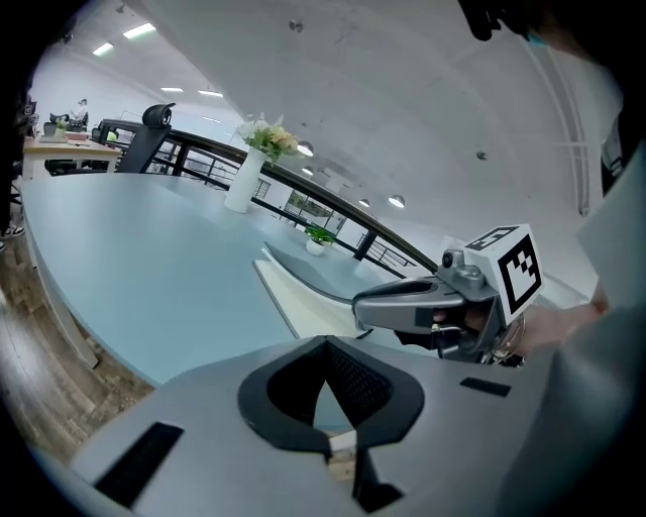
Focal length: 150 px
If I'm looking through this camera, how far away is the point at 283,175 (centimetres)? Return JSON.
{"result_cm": 78.9}
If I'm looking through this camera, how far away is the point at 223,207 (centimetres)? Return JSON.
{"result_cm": 47.7}
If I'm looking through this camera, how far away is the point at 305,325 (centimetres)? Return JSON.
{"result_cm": 19.3}
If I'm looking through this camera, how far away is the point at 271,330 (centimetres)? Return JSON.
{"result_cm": 16.3}
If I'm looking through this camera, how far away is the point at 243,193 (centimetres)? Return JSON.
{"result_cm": 50.0}
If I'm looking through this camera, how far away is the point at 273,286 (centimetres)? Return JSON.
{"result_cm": 23.6}
